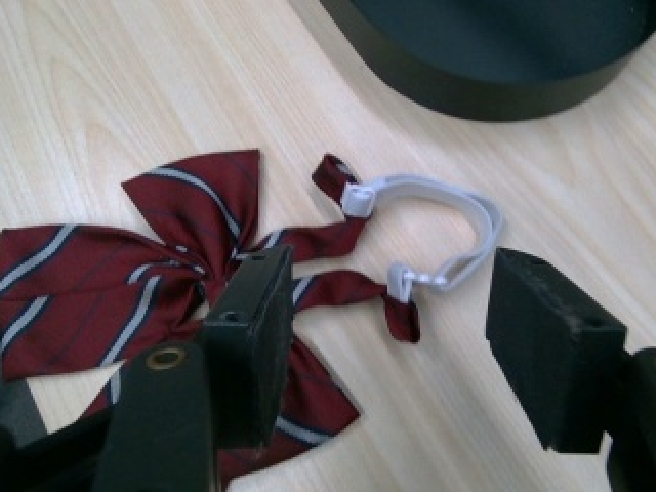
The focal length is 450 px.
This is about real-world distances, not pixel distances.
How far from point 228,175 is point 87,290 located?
0.07 m

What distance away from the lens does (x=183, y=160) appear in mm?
195

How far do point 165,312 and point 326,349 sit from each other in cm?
6.7

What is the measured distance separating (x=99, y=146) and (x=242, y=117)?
0.220 ft

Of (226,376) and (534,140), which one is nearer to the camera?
(226,376)

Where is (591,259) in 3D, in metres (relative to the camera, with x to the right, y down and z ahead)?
(0.109, 0.006, 0.179)

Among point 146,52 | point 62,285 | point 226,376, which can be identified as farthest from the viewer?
point 146,52

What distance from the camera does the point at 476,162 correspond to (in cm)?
19.4

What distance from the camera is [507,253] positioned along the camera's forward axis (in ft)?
0.31

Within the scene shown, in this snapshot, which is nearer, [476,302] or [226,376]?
[226,376]

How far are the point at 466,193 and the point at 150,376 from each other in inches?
5.82

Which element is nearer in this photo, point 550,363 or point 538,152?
point 550,363

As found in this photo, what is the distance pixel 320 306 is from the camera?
0.18 metres

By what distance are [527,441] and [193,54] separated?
22.5cm

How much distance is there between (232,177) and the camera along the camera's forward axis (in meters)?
0.19

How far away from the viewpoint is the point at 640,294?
17.3cm

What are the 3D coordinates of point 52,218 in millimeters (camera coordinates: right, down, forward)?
(-121, -12, 201)

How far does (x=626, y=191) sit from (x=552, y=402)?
0.15m

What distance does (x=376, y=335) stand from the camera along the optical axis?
0.581ft

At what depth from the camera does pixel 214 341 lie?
7.1 centimetres

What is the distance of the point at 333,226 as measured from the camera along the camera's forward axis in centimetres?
17.7

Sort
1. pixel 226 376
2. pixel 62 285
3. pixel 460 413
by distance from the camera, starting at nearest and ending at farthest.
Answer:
pixel 226 376, pixel 460 413, pixel 62 285

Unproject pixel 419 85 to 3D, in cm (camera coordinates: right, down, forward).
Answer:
(4.0, -7.0, 19.1)
